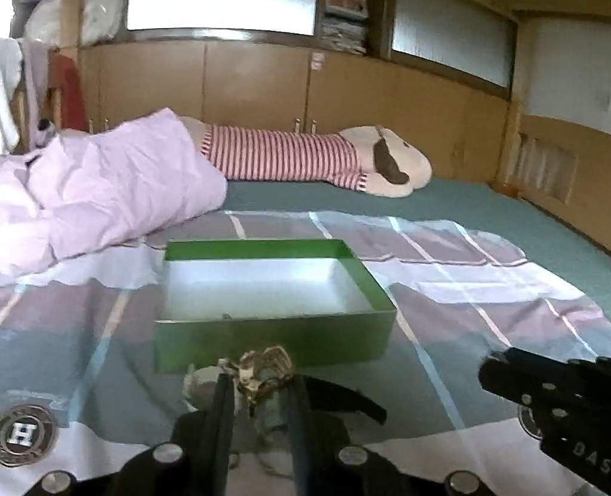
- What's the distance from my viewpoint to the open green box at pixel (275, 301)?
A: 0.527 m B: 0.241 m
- A
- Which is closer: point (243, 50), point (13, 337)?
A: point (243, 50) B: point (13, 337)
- B
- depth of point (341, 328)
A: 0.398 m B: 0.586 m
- A
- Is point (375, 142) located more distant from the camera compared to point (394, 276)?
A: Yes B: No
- A
